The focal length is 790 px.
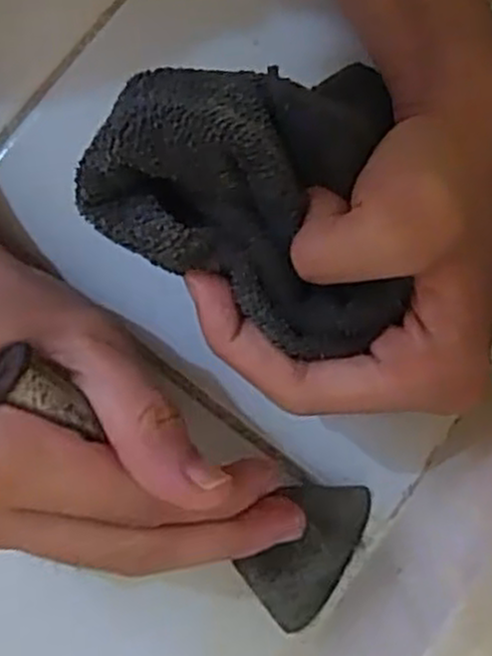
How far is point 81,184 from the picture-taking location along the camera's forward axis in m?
0.222

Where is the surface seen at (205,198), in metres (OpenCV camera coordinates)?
(-0.012, -0.038, 0.224)

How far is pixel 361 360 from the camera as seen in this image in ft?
0.756

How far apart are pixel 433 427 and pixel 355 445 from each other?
3.1 centimetres

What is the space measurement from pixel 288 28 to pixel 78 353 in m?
0.163

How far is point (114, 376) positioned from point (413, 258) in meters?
0.094

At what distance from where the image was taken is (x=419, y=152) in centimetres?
21.0

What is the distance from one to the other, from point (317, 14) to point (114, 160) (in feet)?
0.470

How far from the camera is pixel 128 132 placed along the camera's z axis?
8.33 inches

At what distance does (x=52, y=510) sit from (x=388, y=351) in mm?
102

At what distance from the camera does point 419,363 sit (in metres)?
0.226

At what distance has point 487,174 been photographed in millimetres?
234

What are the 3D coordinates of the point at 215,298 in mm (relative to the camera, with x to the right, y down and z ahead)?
(-9, -10, 233)

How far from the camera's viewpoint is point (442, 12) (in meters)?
0.243

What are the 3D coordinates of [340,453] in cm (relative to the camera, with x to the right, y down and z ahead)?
(3.5, 4.3, 29.8)

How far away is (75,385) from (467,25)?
6.58 inches

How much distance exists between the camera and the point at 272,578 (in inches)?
11.10

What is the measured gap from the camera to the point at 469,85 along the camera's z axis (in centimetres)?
23.6
